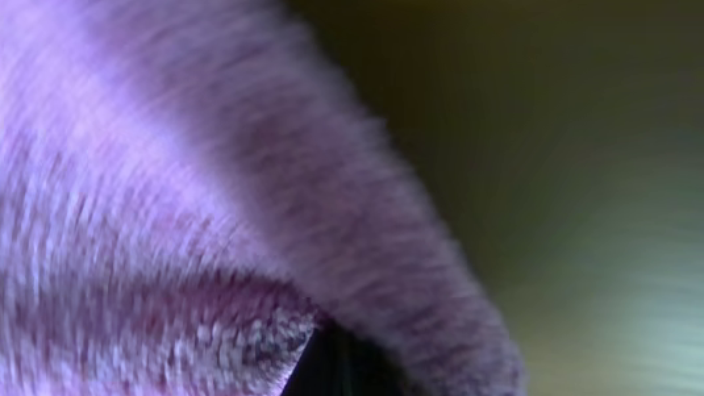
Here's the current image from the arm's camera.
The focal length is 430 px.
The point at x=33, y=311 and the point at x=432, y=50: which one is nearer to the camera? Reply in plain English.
The point at x=33, y=311 and the point at x=432, y=50 differ in depth, and the closer of them is the point at x=432, y=50.

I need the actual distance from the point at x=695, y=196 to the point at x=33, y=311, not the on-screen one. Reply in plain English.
A string stretched from the point at x=695, y=196 to the point at x=33, y=311 would measure 135 millimetres.

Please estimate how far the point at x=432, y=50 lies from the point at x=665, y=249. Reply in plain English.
A straight line from the point at x=432, y=50 to the point at x=665, y=249 would be 61 millimetres long.

